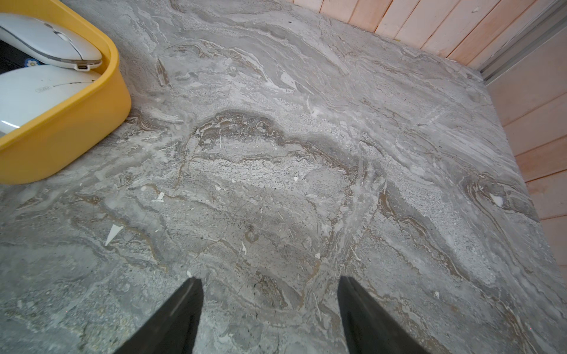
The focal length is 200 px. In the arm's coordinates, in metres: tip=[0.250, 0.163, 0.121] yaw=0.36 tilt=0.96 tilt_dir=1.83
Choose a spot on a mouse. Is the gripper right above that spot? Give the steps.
Mouse: pixel (52, 43)
Where the gripper would land: (255, 287)
Gap right in the image ≈ -0.205 m
Gap up in the image ≈ 0.184 m
Image right, in the arm's axes = (cos(yaw), sin(yaw)) = (cos(0.36), sin(0.36)) = (0.936, 0.352)
Image up, in the arm's axes = (-sin(yaw), cos(yaw)) = (-0.352, 0.936)
Move = gap right · image right + gap up · image up = -0.205 · (0.936, 0.352) + 0.184 · (-0.352, 0.936) = (-0.257, 0.100) m
Target = tip + move = (0.250, 0.163) + (-0.257, 0.100) = (-0.007, 0.263) m
Distance to move = √((-0.257)² + 0.100²) = 0.276 m
Lined up (within 0.02 m)? 0.276 ≥ 0.02, so no
